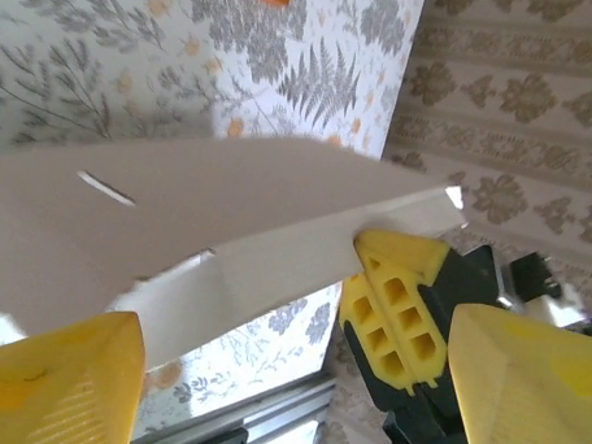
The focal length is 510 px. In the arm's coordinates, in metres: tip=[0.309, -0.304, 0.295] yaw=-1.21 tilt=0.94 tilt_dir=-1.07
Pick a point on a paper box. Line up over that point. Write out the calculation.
Paper box: at (200, 236)
Spot straight below the gripper: left of the picture
Offset right in the picture ≈ 0.047 m
Offset up in the picture ≈ -0.025 m
Picture right, in the arm's axes = (cos(yaw), sin(yaw)) = (cos(-1.21), sin(-1.21)) = (0.353, -0.936)
Picture up, in the arm's axes = (-sin(yaw), cos(yaw)) = (0.936, 0.353)
Move = offset right × picture right + offset up × picture up = 0.047 × (0.353, -0.936) + (-0.025) × (0.936, 0.353) = (-0.007, -0.053) m
New position = tip + move = (0.309, -0.304) + (-0.007, -0.053) = (0.302, -0.357) m
Distance to move = √((-0.007)² + (-0.053)²) = 0.053 m
Lined up before moving (within 0.02 m)? 0.053 ≥ 0.02, so no
